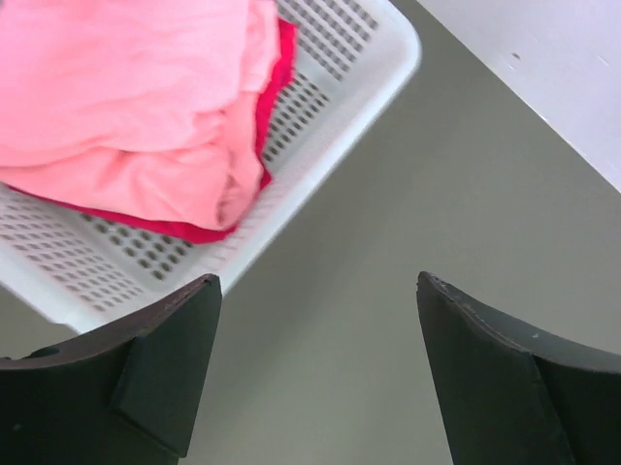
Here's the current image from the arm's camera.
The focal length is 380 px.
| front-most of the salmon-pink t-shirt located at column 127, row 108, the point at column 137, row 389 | point at column 137, row 389 |
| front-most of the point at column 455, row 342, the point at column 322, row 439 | point at column 455, row 342 |
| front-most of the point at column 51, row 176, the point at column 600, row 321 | point at column 51, row 176 |
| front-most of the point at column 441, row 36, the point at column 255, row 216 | point at column 255, row 216 |
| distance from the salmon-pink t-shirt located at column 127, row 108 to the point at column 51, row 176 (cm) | 8 |
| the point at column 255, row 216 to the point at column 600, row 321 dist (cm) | 46 |
